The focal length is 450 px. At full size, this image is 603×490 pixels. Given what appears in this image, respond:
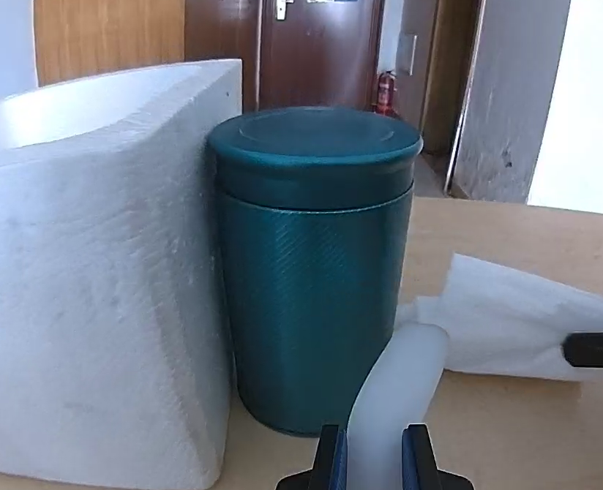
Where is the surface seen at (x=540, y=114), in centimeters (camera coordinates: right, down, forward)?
(82.4, -50.2, 140.8)

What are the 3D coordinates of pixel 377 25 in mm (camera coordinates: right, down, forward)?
(582, -1938, 3559)

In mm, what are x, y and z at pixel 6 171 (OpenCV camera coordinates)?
(-82, -24, 104)

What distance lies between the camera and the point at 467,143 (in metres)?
2.118

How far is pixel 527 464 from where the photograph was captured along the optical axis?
19.1 cm

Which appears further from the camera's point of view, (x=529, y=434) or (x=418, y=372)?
(x=529, y=434)

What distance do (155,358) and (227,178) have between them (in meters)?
0.067

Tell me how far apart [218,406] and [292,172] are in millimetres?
113

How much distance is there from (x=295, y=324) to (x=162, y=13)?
1482mm

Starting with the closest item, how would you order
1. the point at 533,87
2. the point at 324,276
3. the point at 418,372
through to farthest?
1. the point at 418,372
2. the point at 324,276
3. the point at 533,87

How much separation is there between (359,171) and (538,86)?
1614 millimetres

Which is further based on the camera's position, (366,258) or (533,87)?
(533,87)

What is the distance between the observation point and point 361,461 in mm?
120

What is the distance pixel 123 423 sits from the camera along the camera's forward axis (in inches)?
6.11

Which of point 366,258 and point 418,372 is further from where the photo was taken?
point 366,258

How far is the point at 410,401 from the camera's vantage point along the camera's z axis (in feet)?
0.438

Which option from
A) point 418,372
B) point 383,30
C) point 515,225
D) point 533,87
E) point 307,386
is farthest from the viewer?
point 383,30

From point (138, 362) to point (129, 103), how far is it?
152 mm

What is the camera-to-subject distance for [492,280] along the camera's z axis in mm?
201

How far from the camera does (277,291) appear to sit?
170 millimetres

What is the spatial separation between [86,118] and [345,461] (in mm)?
224

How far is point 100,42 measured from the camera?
1.348 metres

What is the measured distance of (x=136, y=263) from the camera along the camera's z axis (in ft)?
0.411
